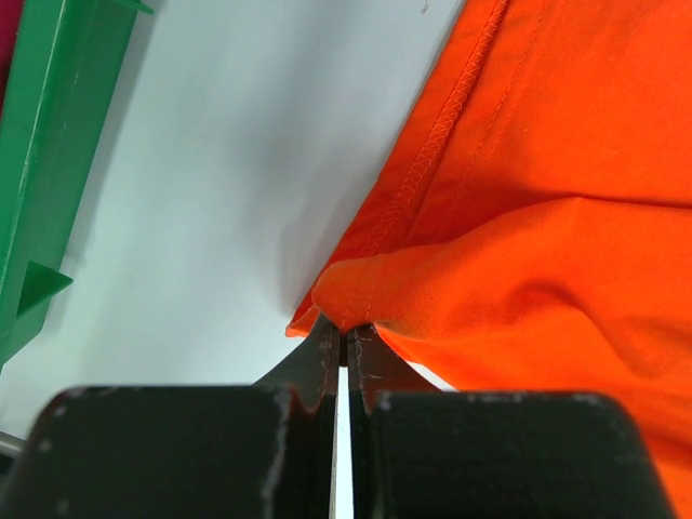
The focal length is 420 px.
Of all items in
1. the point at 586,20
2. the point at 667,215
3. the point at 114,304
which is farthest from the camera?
the point at 114,304

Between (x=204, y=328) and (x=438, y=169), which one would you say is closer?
(x=438, y=169)

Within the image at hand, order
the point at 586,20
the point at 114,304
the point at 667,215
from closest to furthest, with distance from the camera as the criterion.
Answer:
1. the point at 586,20
2. the point at 667,215
3. the point at 114,304

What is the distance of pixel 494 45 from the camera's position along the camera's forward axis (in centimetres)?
16.3

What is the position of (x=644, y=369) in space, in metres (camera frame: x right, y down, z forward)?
(0.142, 0.051, 0.201)

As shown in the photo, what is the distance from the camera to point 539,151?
17.5cm

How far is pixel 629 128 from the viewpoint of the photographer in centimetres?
17.1

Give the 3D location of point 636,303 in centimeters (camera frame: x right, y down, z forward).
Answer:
(13.2, 1.9, 19.3)

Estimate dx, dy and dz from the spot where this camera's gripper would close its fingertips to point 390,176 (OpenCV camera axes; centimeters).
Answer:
(2.0, -5.5, 3.2)

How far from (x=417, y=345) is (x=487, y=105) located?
0.107m

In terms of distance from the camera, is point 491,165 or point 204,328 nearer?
point 491,165

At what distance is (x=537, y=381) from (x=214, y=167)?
18.2 centimetres

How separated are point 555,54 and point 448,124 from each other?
4.8 centimetres

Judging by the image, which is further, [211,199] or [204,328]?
[204,328]

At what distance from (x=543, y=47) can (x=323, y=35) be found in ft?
0.280

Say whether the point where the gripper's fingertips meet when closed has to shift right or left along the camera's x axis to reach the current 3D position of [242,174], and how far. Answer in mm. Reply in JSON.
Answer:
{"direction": "left", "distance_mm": 45}

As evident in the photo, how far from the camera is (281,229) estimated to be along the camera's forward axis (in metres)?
0.194

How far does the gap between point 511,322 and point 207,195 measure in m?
0.146

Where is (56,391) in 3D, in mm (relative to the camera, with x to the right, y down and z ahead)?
(-166, 73, 236)

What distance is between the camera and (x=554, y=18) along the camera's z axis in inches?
6.27

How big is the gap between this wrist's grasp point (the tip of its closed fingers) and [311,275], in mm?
57

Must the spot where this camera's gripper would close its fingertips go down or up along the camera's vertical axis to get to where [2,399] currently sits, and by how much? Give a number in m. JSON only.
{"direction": "down", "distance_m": 0.060}

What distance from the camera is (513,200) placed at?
182mm

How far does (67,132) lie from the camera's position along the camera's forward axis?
14.7 cm

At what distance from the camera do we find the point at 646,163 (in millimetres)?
175

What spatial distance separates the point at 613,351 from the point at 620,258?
0.046 meters

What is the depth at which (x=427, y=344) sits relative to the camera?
193mm
